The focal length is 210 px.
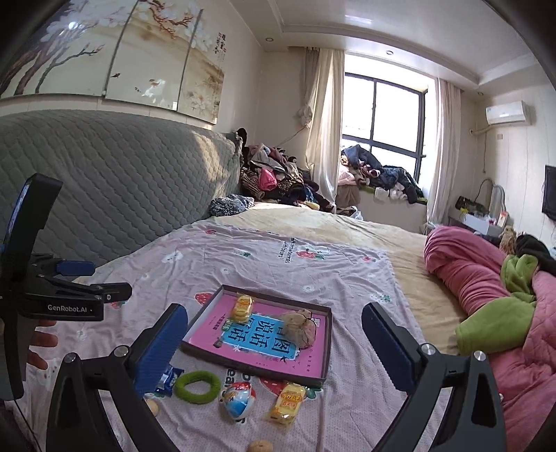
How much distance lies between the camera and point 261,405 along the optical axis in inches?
11.29

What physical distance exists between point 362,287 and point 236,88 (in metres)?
2.261

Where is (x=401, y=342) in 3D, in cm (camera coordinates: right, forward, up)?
(5.3, 7.1, -4.2)

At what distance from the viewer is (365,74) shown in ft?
8.057

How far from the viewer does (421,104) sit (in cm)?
239.8

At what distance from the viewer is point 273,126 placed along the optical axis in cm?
252.1

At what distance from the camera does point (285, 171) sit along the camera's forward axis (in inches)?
79.94

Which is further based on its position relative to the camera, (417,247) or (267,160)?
(267,160)

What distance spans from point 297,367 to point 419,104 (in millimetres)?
4086

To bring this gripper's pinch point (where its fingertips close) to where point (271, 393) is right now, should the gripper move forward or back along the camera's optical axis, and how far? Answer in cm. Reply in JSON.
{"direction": "forward", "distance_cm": 18.6}

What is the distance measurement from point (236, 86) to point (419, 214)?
281.5 cm

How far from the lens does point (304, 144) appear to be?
2489 mm

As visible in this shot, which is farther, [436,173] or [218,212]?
[436,173]

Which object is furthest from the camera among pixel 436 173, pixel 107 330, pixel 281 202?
pixel 436 173

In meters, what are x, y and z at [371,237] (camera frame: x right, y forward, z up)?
(0.593, 1.233, 0.035)

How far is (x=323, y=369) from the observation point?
0.367 meters

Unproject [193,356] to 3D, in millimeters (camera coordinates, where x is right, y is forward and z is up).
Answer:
(-169, 371, -232)

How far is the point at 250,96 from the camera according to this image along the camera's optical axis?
2193mm

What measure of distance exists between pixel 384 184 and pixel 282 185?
1.562m

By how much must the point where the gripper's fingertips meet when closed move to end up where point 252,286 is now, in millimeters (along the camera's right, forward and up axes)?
(-70, 487, -90)

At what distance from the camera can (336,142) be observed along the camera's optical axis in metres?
2.350

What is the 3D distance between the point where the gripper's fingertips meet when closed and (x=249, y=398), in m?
0.241

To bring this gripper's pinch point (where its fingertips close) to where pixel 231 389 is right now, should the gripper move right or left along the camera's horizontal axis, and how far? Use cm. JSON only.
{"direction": "left", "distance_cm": 7.0}

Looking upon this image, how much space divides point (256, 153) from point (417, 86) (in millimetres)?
3071

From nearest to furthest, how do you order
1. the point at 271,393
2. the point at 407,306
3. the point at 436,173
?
the point at 271,393 < the point at 407,306 < the point at 436,173

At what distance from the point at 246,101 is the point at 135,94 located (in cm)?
171.8

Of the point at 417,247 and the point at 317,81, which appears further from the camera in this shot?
the point at 317,81
